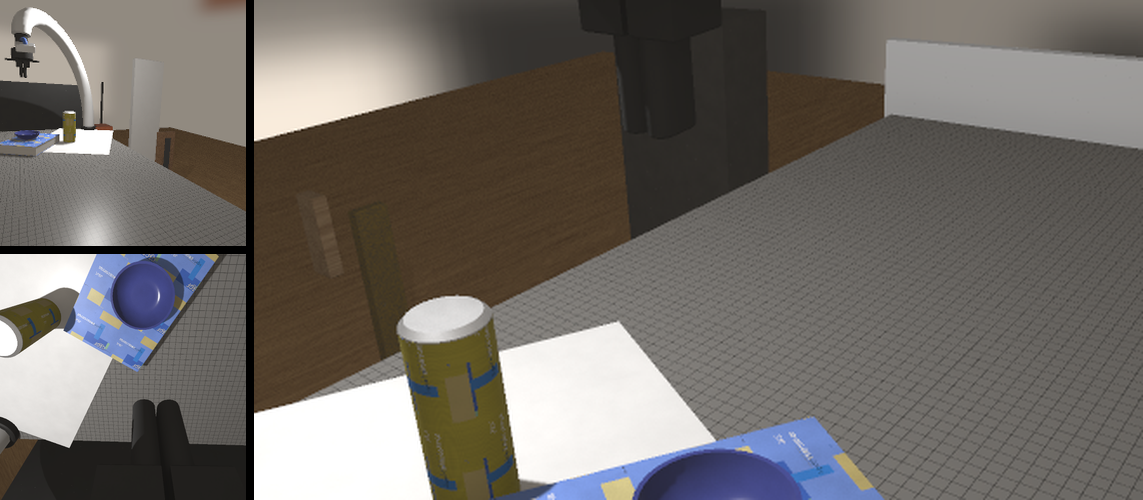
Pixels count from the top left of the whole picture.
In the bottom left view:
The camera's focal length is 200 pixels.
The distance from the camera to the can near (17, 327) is 236mm.
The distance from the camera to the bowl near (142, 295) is 291mm.
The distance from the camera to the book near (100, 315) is 316mm.
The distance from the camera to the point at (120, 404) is 438mm.
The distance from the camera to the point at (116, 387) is 417mm.
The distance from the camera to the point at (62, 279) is 326mm.
